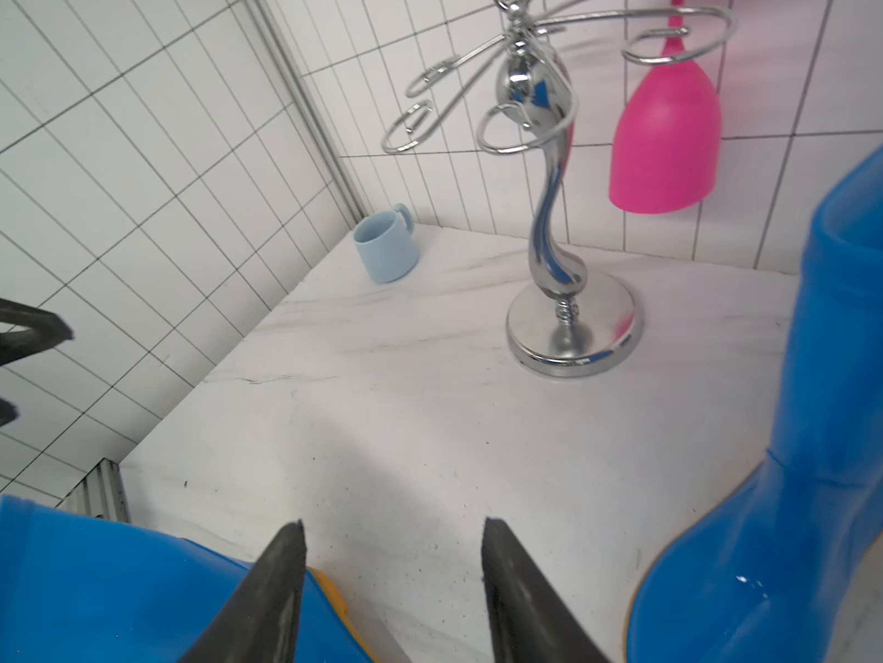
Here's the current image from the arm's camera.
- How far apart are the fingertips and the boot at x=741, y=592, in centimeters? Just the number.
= 25.4
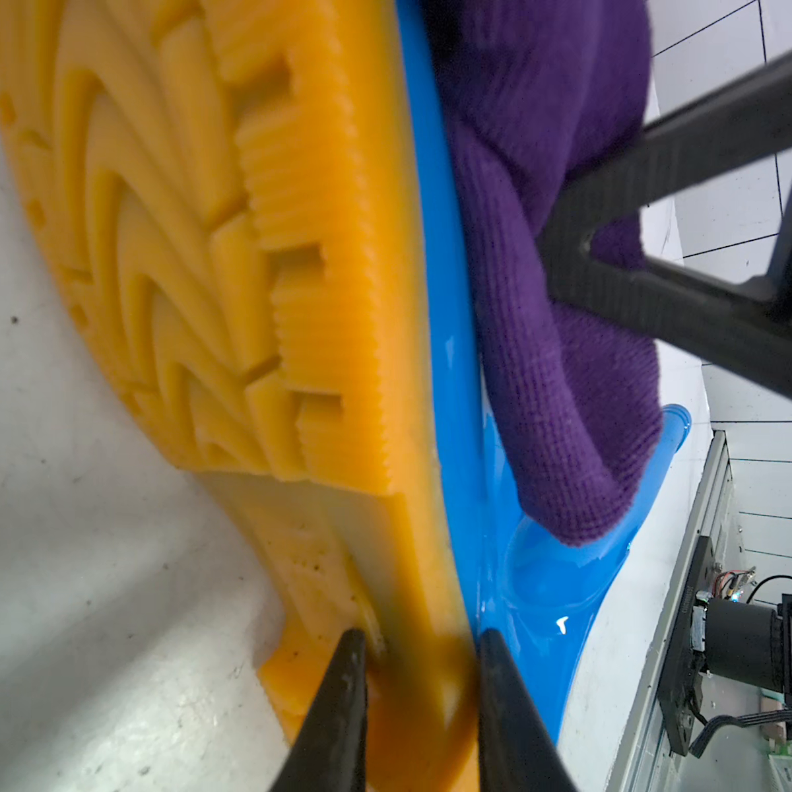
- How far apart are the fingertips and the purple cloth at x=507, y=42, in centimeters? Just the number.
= 10.1
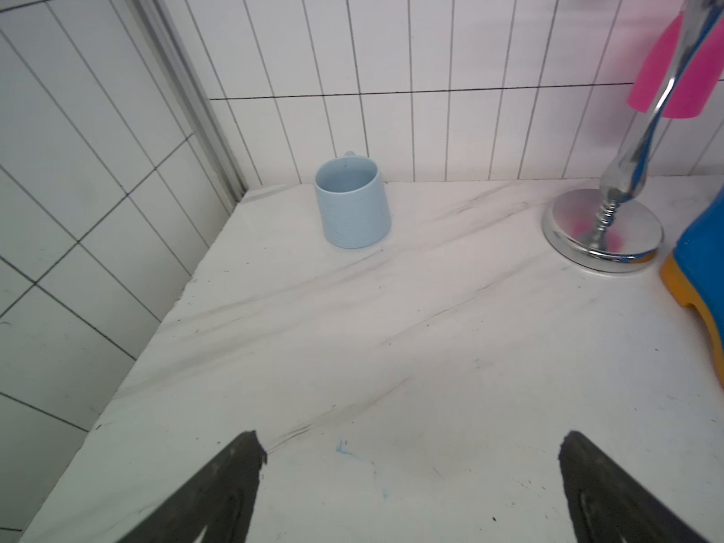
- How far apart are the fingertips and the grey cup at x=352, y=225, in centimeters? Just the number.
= 33.6
